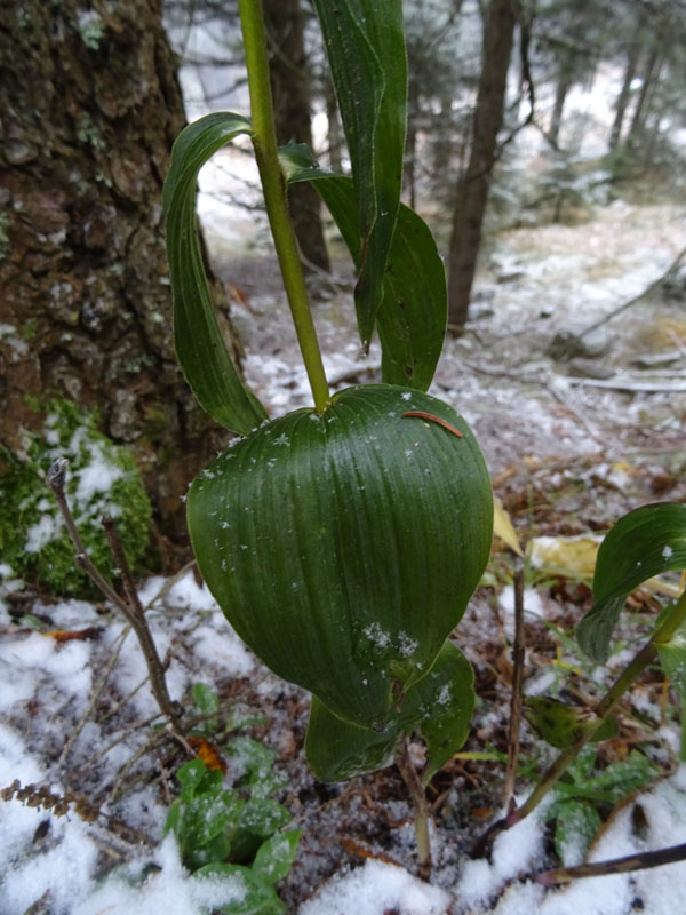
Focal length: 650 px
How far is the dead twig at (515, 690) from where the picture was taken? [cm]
around 25.4 cm
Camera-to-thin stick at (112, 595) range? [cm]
around 23.9 cm
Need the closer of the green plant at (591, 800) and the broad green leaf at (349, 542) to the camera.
the broad green leaf
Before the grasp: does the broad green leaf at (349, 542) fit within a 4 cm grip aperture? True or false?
false
